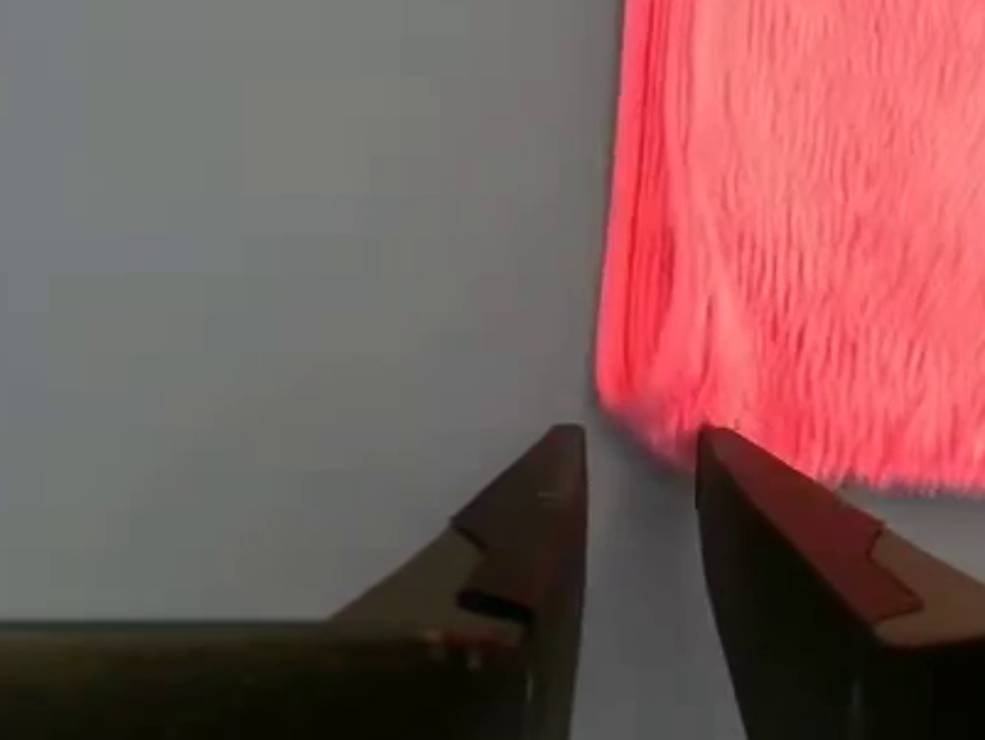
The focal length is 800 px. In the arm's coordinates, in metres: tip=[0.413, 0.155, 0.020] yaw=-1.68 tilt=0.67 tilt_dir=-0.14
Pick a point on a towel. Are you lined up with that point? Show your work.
Towel: at (976, 232)
Going straight down, the gripper lands at: (616, 483)
Offset right in the image ~ 0.068 m
Offset up in the image ~ 0.047 m
Image right, in the arm's axes = (cos(yaw), sin(yaw)) = (cos(-1.68), sin(-1.68)) = (-0.109, -0.994)
Image up, in the arm's axes = (-sin(yaw), cos(yaw)) = (0.994, -0.109)
Move = offset right * image right + offset up * image up = 0.068 * (-0.109, -0.994) + 0.047 * (0.994, -0.109) = (0.039, -0.073) m
Goal = tip + move = (0.413, 0.155) + (0.039, -0.073) = (0.452, 0.082) m
Distance to move = sqrt(0.039**2 + (-0.073)**2) = 0.083 m
Lined up (within 0.02 m)? 0.083 >= 0.02, so no
